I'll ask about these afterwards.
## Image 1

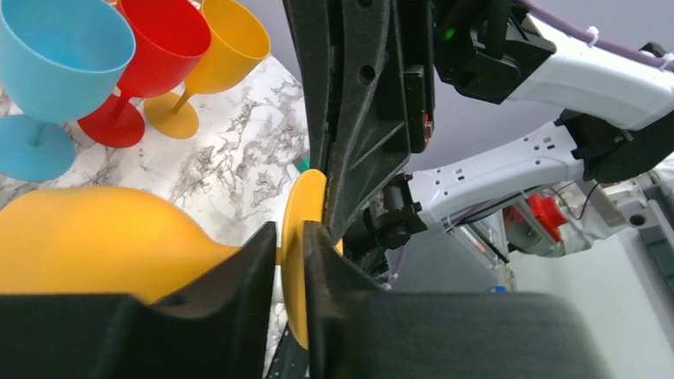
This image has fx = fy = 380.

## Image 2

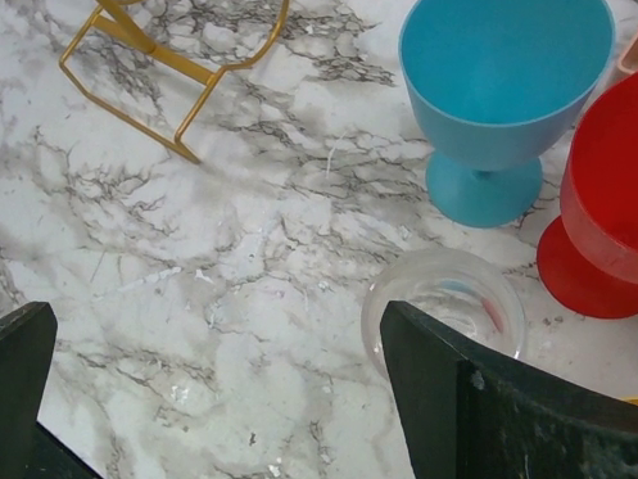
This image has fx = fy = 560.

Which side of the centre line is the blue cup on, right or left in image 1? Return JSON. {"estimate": "left"}
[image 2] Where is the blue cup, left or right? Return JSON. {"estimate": "right"}
